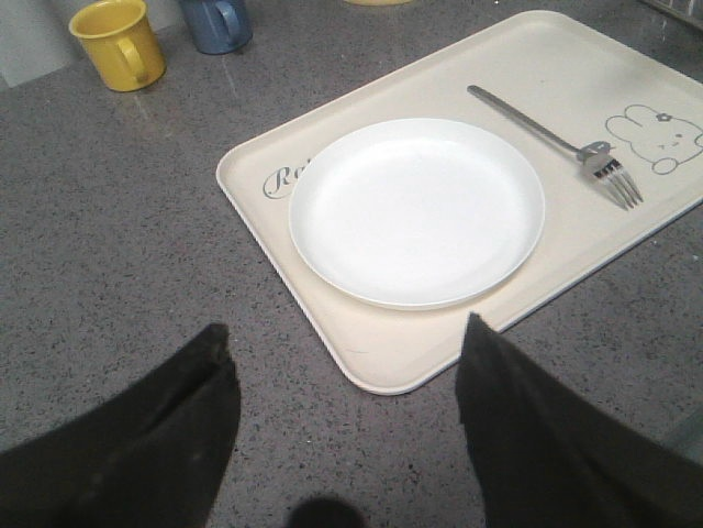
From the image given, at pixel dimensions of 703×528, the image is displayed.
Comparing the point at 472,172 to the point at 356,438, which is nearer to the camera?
the point at 356,438

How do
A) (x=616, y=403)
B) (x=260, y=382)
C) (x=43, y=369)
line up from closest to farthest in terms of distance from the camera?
(x=616, y=403) → (x=260, y=382) → (x=43, y=369)

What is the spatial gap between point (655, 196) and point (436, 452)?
247 millimetres

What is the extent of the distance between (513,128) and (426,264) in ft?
0.534

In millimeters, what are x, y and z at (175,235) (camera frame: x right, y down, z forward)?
(-140, -3, 426)

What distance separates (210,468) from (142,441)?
2.7 centimetres

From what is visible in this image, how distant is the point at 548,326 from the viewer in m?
0.338

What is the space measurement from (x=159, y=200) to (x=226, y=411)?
38.5 centimetres

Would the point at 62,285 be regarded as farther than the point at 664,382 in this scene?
Yes

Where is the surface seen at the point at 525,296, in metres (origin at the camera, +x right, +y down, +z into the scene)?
(0.113, 0.037, 0.352)

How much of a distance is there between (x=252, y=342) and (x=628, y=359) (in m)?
0.231

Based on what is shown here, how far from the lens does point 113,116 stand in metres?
0.544

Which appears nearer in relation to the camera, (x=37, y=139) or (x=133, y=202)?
(x=133, y=202)

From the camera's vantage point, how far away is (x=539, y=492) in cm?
8.0

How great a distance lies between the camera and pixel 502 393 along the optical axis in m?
0.094

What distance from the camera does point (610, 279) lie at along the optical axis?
13.93 inches

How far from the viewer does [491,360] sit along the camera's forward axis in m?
0.100

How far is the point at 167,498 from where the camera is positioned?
3.17 inches

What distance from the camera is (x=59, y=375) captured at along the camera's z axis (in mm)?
357

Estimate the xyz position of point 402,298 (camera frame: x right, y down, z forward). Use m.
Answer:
(0.033, 0.039, 0.359)

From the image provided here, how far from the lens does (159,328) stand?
1.220 feet

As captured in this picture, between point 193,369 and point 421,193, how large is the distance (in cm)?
34.3

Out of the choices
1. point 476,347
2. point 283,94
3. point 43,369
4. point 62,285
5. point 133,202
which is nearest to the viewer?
point 476,347
